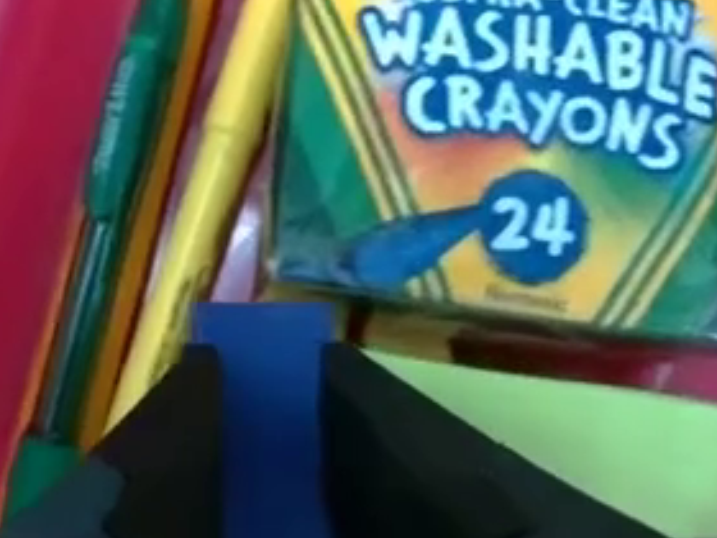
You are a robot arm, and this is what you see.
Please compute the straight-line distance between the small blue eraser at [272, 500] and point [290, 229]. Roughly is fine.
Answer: About 4 cm.
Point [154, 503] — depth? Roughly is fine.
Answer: About 6 cm.
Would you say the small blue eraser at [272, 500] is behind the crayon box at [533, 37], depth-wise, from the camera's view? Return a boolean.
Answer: False
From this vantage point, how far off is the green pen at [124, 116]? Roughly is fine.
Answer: About 14 cm.
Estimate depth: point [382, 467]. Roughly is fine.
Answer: About 8 cm.
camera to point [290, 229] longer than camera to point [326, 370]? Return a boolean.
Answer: True
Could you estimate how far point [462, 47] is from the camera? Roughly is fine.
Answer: About 13 cm.
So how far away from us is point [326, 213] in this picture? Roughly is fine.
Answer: About 12 cm.
